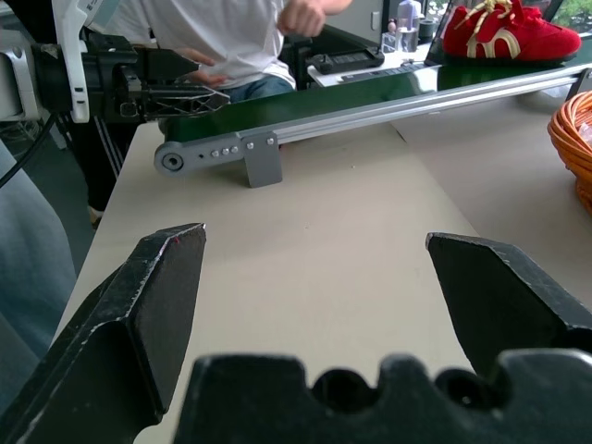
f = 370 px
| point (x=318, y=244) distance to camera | 348 millimeters |
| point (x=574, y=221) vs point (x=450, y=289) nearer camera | Point (x=450, y=289) |
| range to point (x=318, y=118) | 388 millimeters |
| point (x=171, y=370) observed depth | 72 millimeters |
